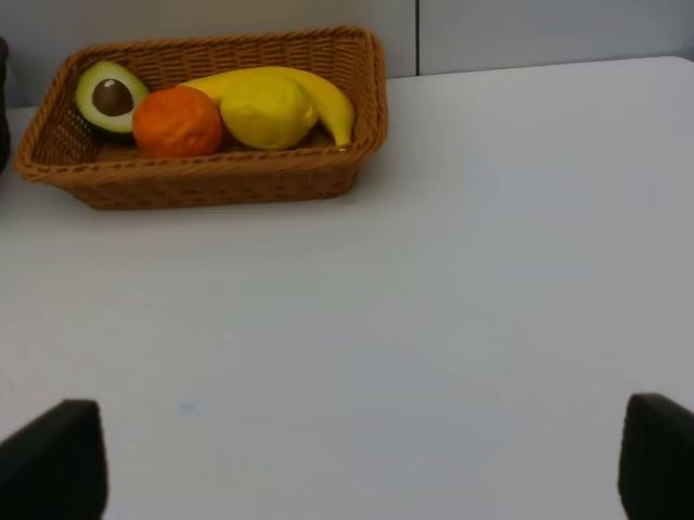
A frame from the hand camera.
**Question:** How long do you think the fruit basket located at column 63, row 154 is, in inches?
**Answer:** 11.6 inches

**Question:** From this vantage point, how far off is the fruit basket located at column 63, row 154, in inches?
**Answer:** 22.2 inches

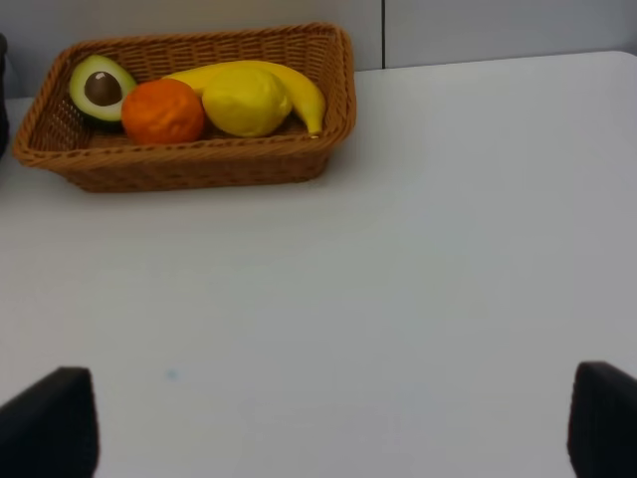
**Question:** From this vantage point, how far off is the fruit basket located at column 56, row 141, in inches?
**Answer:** 22.2 inches

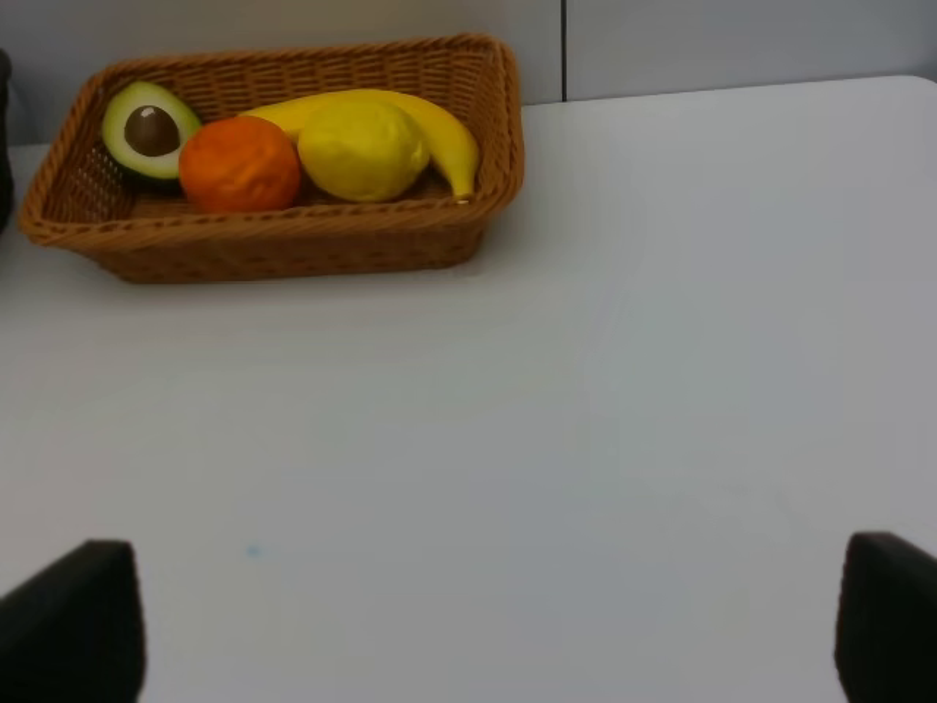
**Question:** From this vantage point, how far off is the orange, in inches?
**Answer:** 21.2 inches

